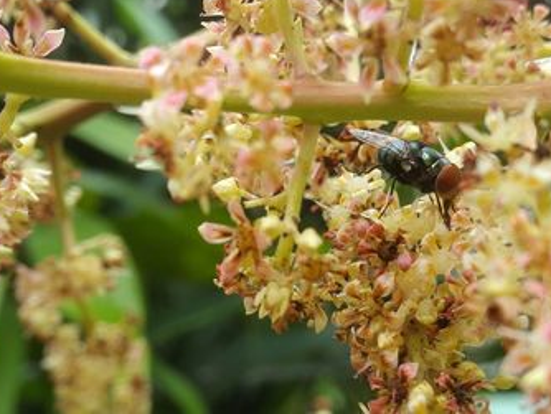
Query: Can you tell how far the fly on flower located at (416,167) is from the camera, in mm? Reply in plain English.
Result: The depth of the fly on flower located at (416,167) is 168 millimetres.
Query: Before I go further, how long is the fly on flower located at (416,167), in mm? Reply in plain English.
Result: Physically, the fly on flower located at (416,167) is about 10 millimetres in length.
